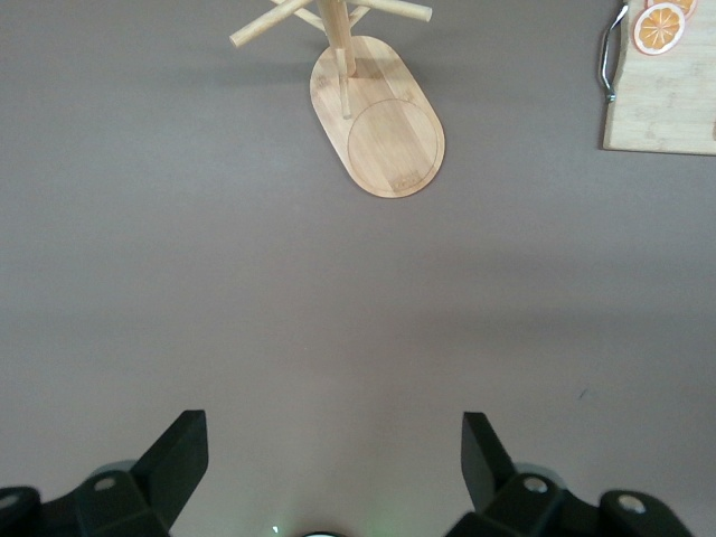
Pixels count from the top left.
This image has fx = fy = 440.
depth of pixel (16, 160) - 61 cm
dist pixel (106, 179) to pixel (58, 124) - 10 cm
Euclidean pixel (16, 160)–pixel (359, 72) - 50 cm
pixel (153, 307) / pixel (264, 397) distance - 21 cm
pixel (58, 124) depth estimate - 60 cm
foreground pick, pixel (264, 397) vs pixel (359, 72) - pixel (359, 72)
